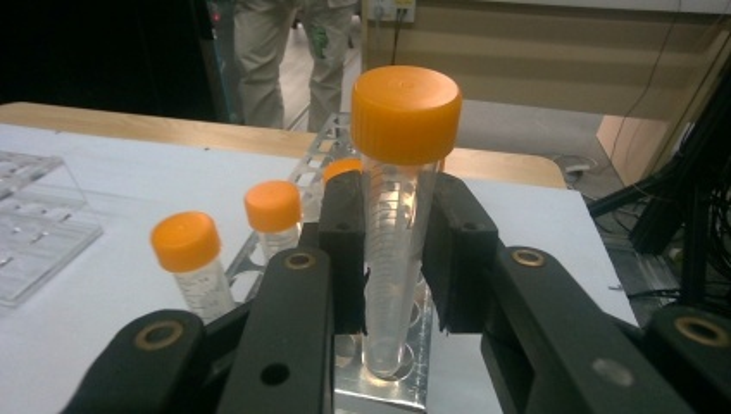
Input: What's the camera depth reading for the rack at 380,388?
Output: 13.7 cm
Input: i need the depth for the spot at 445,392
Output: 21.2 cm
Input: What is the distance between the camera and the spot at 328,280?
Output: 6.8 cm
